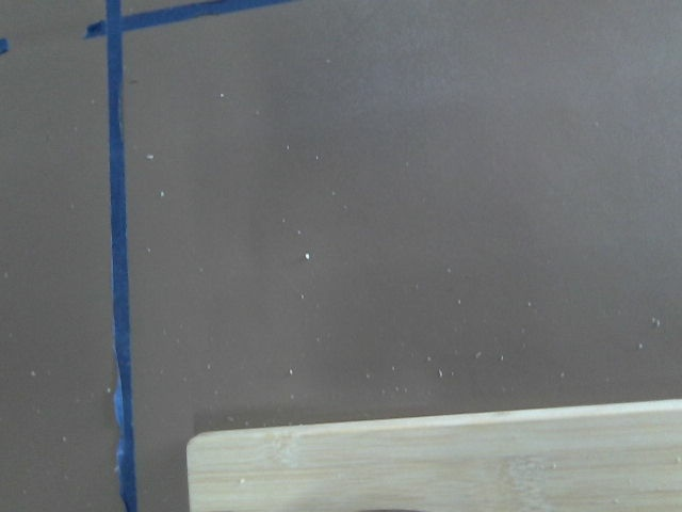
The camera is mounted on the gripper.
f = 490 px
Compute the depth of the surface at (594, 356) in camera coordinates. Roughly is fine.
Approx. 0.24 m

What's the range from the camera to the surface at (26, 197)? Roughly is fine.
Approx. 0.30 m

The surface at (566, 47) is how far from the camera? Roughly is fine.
Approx. 0.26 m

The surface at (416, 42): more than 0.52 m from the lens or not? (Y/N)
N

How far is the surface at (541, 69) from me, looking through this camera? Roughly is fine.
Approx. 0.26 m

